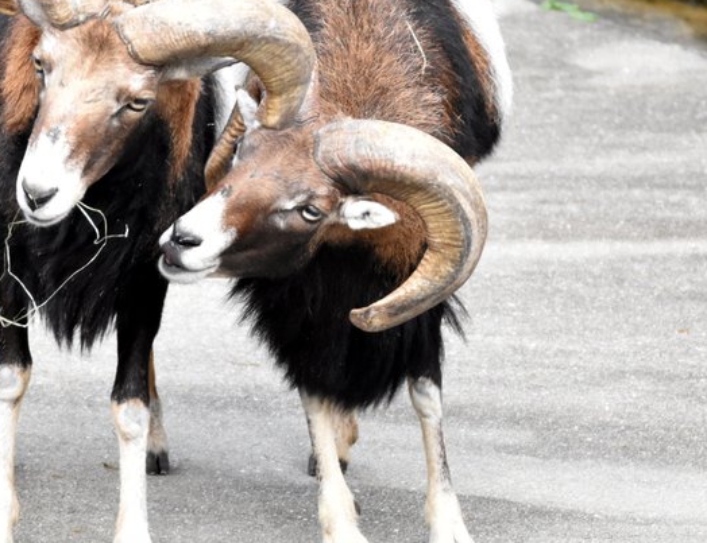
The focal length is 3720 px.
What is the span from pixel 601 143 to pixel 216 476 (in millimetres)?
7566

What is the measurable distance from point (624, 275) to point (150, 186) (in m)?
6.30

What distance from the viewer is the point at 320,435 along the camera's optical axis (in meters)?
13.3

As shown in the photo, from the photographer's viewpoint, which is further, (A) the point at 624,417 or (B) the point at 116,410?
(A) the point at 624,417

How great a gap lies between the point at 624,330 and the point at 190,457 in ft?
10.5

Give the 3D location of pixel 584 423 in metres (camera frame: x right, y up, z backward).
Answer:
(0.96, -0.63, -15.49)

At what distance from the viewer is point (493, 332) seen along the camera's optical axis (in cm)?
1723

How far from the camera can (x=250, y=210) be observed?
38.9 ft

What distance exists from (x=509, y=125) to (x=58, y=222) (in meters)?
9.89

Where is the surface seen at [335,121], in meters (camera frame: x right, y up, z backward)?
(-0.06, 0.49, -12.21)

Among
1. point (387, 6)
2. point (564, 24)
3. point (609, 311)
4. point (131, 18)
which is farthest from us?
point (564, 24)

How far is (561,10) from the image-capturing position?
83.7 ft

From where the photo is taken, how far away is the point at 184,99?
12.4m

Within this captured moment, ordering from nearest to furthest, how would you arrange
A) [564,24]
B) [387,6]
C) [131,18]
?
[131,18] → [387,6] → [564,24]

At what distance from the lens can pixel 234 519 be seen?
13.7 m

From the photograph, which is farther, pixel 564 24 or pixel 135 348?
pixel 564 24

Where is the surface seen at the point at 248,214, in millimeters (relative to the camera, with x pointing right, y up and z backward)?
(-333, 180, -11840)

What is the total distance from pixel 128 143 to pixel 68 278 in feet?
2.76

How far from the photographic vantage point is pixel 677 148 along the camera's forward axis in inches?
846

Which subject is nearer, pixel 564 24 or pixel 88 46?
pixel 88 46

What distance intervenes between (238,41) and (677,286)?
7031mm

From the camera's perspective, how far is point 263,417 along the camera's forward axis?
15.5 metres

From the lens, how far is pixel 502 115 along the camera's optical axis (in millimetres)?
15201
